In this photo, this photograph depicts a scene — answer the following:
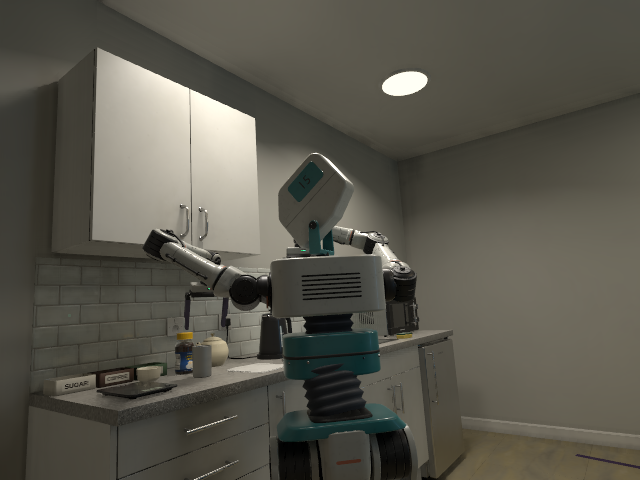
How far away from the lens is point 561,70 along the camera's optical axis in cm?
273.4

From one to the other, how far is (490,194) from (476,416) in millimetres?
1975

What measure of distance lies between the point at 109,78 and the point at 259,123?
1210 mm

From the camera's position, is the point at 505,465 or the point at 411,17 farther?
the point at 505,465

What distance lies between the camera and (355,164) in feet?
11.777

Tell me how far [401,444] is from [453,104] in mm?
2697

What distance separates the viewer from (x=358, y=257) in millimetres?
1169

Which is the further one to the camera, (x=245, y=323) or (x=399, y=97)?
(x=399, y=97)

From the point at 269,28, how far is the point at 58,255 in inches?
58.80

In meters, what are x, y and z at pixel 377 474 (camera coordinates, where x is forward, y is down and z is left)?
(1.045, 0.598, -0.147)

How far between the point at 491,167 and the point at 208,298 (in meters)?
2.837

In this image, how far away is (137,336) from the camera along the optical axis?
5.901ft

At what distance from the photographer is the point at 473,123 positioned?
137.06 inches

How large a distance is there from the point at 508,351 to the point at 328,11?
2.993 m

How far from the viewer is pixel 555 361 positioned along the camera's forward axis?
129.52 inches

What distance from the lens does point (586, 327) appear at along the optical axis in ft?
10.454

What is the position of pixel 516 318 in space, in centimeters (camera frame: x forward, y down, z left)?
(348.9, 66.8, -167.2)

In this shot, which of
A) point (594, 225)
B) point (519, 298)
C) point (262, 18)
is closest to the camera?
point (262, 18)

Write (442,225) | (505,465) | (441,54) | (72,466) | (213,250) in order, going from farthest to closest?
(442,225) > (505,465) > (441,54) > (213,250) > (72,466)

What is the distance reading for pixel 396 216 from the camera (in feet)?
13.455

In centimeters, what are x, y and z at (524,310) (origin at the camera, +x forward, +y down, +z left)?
(345.8, 59.5, -172.5)

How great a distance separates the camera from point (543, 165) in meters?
3.471

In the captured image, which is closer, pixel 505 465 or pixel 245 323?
pixel 245 323
